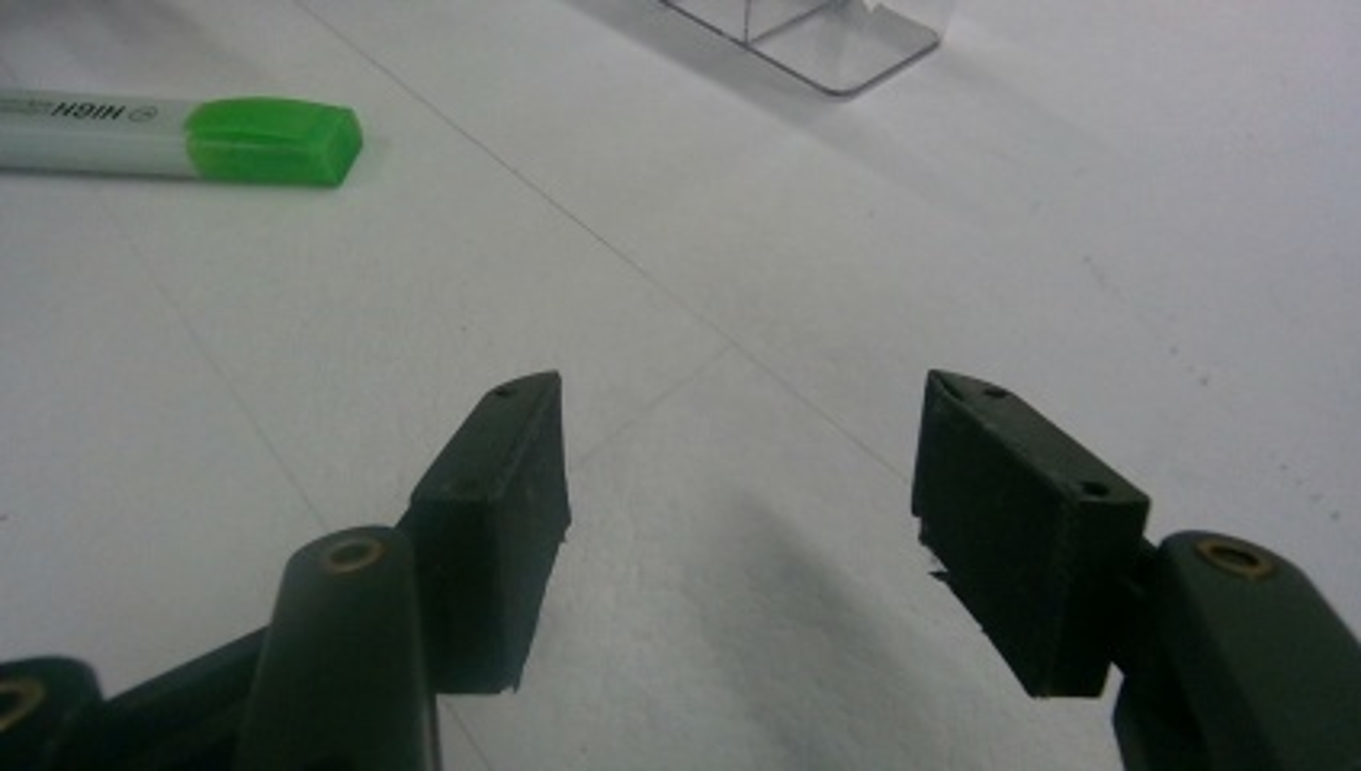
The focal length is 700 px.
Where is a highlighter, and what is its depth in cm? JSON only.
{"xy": [178, 136], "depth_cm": 19.1}
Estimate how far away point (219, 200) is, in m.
0.196
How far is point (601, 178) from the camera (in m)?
0.201
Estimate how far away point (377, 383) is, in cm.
16.0
